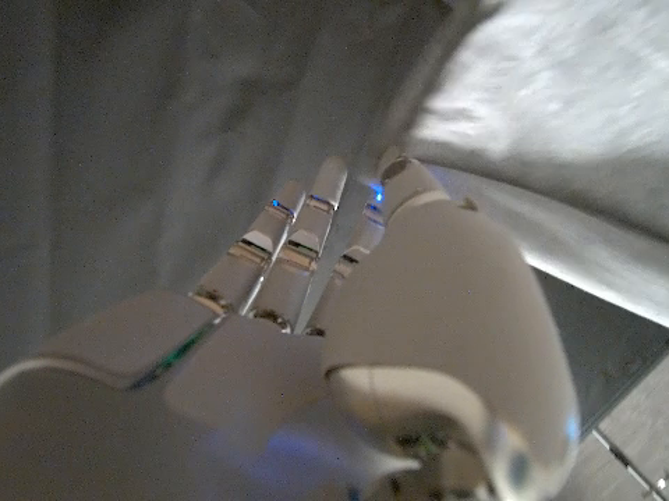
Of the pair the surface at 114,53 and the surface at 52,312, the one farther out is the surface at 52,312.
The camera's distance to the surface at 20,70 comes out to 275 mm.
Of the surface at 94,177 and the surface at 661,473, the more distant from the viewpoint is the surface at 661,473.
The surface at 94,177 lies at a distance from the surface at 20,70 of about 90 mm.
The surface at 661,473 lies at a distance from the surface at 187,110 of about 2095 mm.
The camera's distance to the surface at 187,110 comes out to 309 mm.
